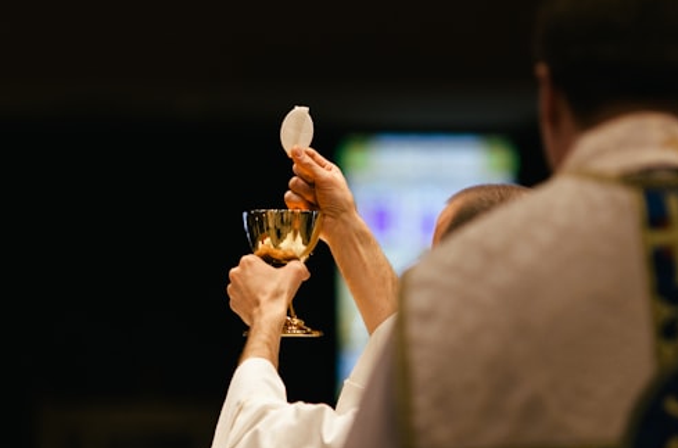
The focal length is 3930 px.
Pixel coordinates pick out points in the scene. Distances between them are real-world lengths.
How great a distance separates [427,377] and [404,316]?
9cm

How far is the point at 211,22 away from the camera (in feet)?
50.2

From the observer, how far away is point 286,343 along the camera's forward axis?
1801 cm

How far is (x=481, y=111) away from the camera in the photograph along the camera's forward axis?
17.2 meters

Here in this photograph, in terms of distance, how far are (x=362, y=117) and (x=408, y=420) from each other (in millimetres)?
13327

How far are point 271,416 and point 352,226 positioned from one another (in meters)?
0.60

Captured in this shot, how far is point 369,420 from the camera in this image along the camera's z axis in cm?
425

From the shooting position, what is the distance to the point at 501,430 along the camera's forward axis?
4.20 metres

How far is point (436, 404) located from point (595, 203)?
0.29 m

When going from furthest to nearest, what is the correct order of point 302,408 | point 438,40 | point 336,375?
1. point 336,375
2. point 438,40
3. point 302,408

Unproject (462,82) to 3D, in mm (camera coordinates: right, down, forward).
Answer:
(493, -565, 15738)

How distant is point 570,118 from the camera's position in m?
4.37

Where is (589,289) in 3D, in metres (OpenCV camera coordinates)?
(0.27, 0.07, 4.23)

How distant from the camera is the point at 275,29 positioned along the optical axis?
15292mm

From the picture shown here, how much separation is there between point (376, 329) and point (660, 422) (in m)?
2.10

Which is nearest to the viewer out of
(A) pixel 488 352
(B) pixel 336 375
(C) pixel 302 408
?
(A) pixel 488 352

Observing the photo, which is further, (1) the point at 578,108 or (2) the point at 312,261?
(2) the point at 312,261

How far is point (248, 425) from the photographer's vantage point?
238 inches

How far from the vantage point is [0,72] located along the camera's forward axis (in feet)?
49.9

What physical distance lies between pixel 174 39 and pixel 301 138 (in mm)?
8656

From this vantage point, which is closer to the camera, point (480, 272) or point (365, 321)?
point (480, 272)

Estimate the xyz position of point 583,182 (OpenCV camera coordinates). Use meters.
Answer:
(0.27, -0.05, 4.30)

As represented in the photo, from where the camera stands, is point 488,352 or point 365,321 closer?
point 488,352
